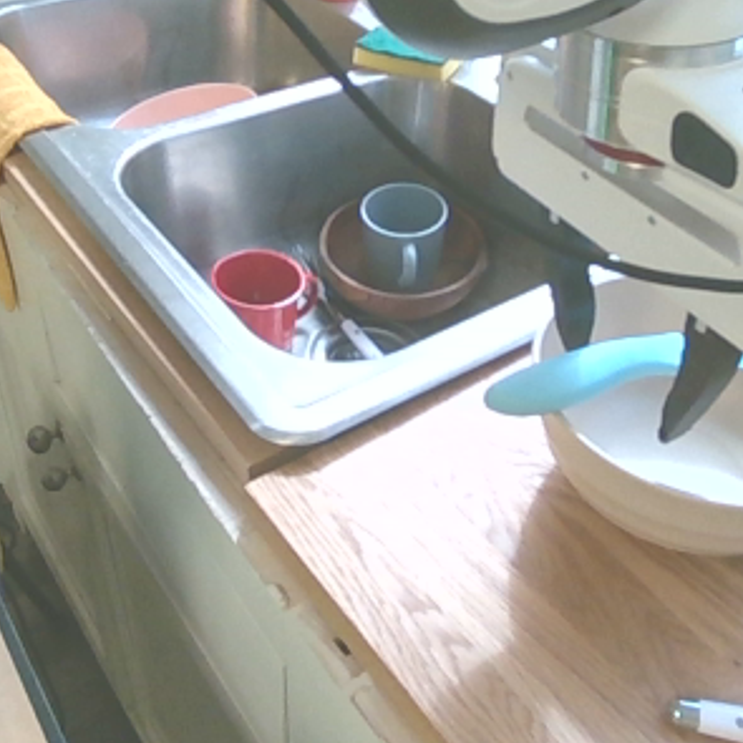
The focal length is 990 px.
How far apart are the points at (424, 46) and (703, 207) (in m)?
0.14
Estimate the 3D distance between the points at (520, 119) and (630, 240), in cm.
9.0
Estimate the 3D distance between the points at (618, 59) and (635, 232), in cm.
9.7
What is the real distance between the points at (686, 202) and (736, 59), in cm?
6.6
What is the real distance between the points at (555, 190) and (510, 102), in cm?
5.1
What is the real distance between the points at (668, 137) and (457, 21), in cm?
10.7
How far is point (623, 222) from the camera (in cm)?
45.4
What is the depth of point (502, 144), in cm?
52.8
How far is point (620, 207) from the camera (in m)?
0.45
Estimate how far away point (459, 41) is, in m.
0.34
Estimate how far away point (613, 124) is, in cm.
39.9
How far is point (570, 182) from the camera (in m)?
0.48
